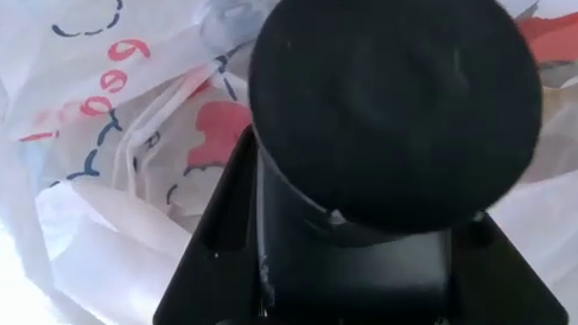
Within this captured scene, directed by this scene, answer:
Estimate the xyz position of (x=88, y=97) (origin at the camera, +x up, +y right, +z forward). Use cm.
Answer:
(2.9, -9.0, 17.2)

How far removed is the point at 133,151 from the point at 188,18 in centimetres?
6.8

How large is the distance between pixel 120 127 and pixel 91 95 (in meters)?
0.019

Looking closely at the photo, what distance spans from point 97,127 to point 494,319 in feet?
0.572

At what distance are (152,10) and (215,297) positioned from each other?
0.142m

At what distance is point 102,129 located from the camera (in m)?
0.181

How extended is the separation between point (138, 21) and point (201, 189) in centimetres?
8.3

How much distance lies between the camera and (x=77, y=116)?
0.567ft

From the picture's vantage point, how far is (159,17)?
0.170m

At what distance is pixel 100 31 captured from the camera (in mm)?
164

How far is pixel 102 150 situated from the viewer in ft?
0.601

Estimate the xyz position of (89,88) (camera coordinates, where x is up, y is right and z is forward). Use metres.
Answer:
(0.033, -0.089, 0.171)

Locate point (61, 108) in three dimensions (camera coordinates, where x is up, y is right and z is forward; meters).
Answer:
(0.024, -0.101, 0.170)

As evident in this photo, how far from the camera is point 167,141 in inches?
7.53

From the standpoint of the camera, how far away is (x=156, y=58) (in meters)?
0.176

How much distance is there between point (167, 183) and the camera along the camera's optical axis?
0.192 meters

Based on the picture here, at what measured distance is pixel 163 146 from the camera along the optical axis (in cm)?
19.1
